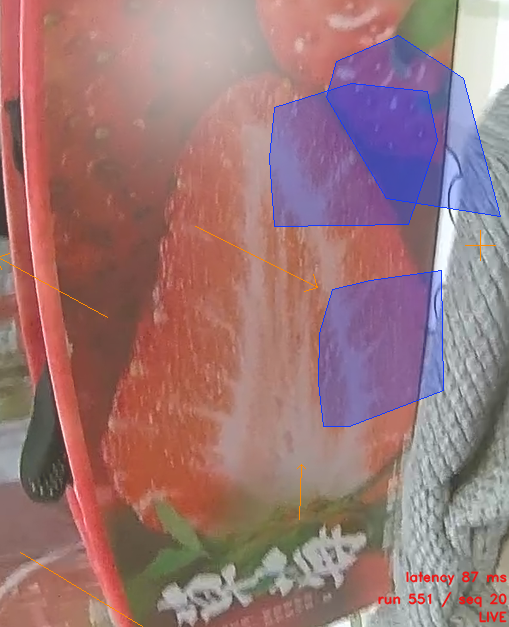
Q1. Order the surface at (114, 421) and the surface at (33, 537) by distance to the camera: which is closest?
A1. The surface at (114, 421) is nearer the lens.

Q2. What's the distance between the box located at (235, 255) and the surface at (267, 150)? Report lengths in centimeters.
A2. Roughly 3.0 cm in a straight line.

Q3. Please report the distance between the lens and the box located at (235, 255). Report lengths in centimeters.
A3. About 17.7 cm.

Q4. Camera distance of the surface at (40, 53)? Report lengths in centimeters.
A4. Somewhere near 13.3 cm.

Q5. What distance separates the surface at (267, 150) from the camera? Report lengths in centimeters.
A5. 16.8 cm.

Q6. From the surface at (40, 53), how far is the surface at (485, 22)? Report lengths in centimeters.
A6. I'd say 12.5 cm.

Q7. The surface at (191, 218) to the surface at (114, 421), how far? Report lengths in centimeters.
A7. Roughly 6.3 cm.

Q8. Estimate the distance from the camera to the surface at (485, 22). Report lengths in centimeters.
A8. 16.6 cm.

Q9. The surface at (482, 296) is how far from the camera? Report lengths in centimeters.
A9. It's about 12.7 cm away.

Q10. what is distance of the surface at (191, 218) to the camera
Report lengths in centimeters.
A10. Roughly 16.7 cm from the viewpoint.

